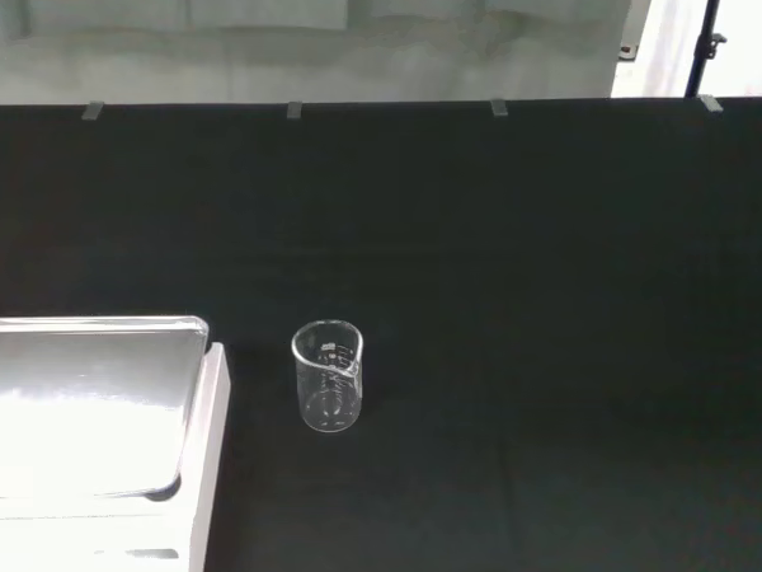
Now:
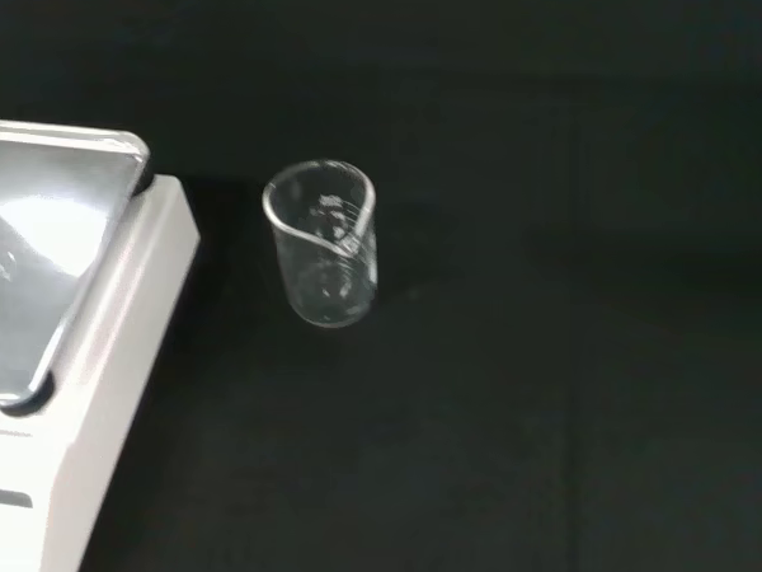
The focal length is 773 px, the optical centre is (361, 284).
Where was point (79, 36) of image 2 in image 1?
[103, 253]
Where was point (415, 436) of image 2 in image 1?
[406, 495]
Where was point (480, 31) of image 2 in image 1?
[394, 228]
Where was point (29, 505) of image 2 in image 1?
[177, 556]
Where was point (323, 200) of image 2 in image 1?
[323, 347]
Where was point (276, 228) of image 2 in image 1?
[300, 364]
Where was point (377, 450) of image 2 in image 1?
[382, 507]
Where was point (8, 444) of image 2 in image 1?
[154, 520]
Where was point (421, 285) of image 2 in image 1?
[389, 399]
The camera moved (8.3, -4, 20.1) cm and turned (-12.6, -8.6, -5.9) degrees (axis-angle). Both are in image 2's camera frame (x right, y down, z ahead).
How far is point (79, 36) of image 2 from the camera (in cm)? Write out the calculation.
Same point in image 1: (103, 253)
Lens distortion: small
Corrected for the turn = (103, 253) rotated by (12.6, 8.6, 5.9) degrees = (233, 62)
Shift in x = 233 - 79 = 154 px
Pixels from centre = 233 - 361 = -128 px
Depth = (focal length × move right - pixels from centre × move ahead) / shift = (773 × 8.3 - (-128) × 20.1) / 154 = (6415.9 - (-2572.8)) / 154 = 8988.7 / 154 = 58.4 cm
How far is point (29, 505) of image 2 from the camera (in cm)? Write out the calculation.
Same point in image 1: (177, 556)
Lens distortion: small
Corrected for the turn = (177, 556) rotated by (12.6, 8.6, 5.9) degrees = (286, 359)
Shift in x = 286 - 29 = 257 px
Pixels from centre = 286 - 361 = -75 px
Depth = (focal length × move right - pixels from centre × move ahead) / shift = (773 × 8.3 - (-75) × 20.1) / 257 = (6415.9 - (-1507.5)) / 257 = 7923.4 / 257 = 30.8 cm
